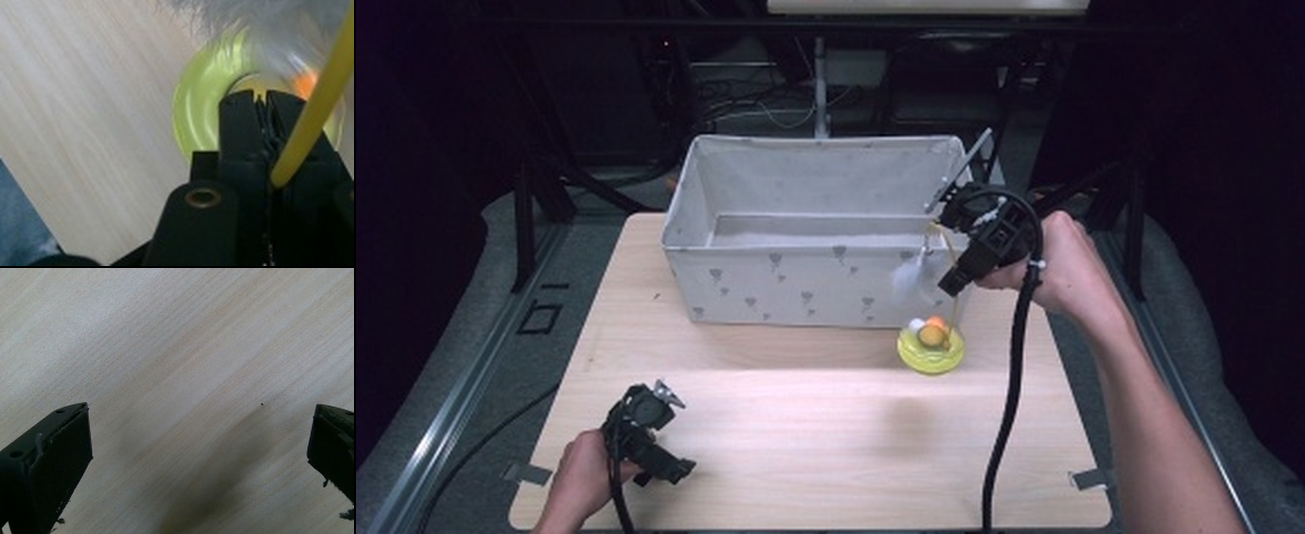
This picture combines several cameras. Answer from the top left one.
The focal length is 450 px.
the depth at the spot at pixel (162, 189), in cm? A rough figure will do. Digits only.
=> 38
Is the spot at pixel (322, 160) further back in the scene than the spot at pixel (46, 203)? Write 1 for yes and 0 for no.
=> 0
The spot at pixel (338, 238) — depth, in cm? A rough figure will do. Digits only.
=> 7
